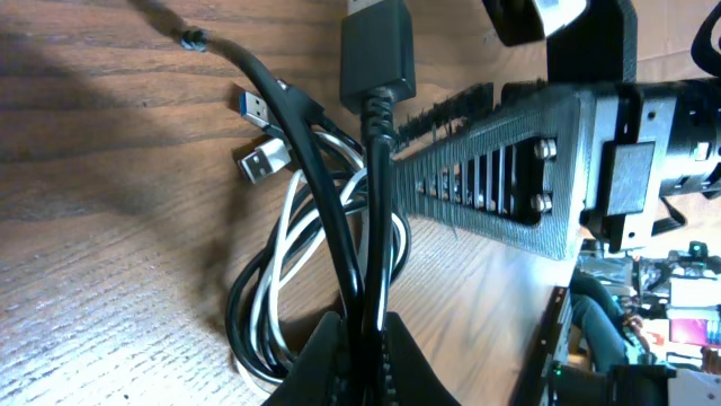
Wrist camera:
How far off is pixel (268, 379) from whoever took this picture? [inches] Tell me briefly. I'd say 6.3 inches.
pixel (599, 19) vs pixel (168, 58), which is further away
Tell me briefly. Farther: pixel (599, 19)
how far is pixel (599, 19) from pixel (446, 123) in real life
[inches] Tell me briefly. roughly 3.3 inches
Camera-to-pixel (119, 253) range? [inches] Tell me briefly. About 5.0 inches.
